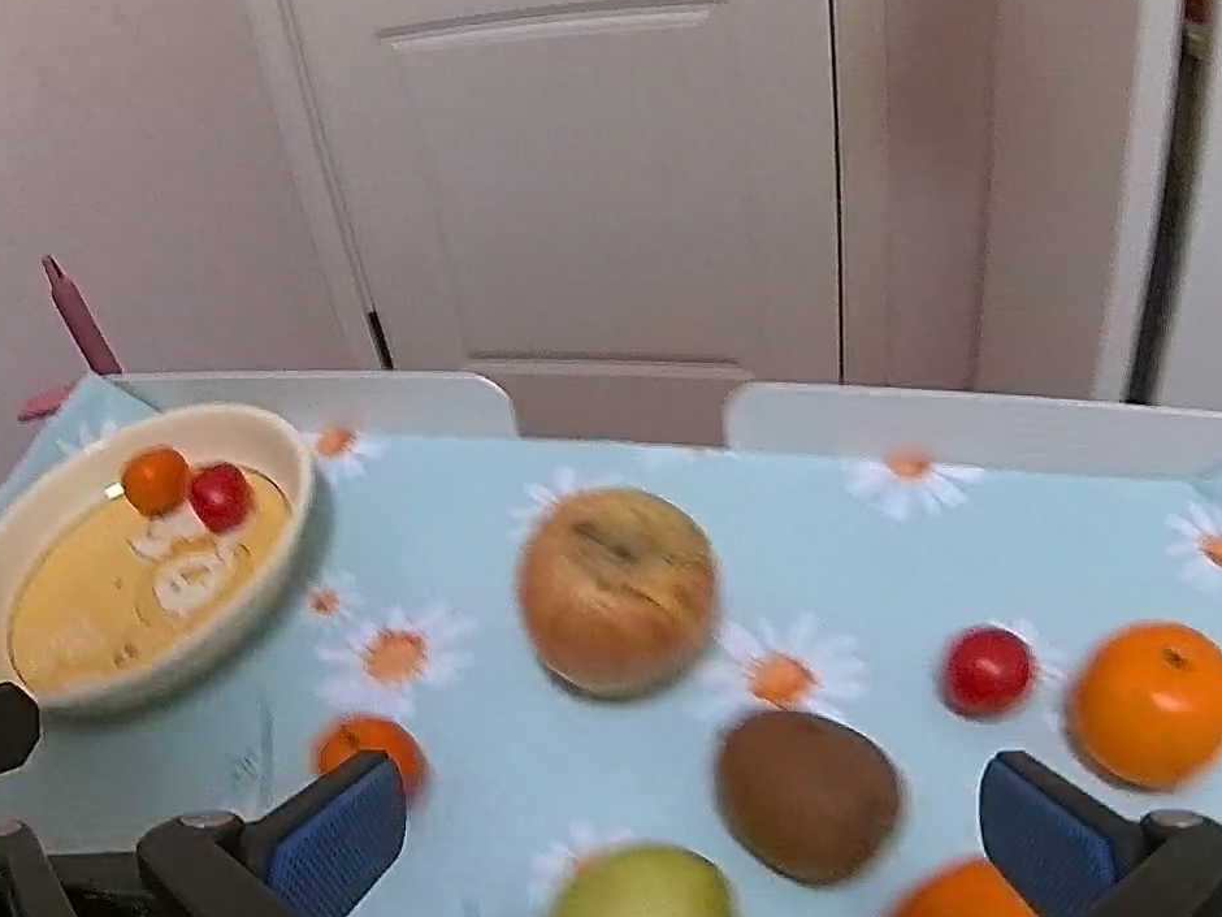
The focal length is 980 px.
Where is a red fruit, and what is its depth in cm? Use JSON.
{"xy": [986, 675], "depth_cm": 31.7}
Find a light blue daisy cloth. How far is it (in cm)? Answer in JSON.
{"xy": [856, 570], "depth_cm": 38.7}
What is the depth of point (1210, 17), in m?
0.328
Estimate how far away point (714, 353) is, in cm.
145.1
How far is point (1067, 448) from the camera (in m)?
0.403
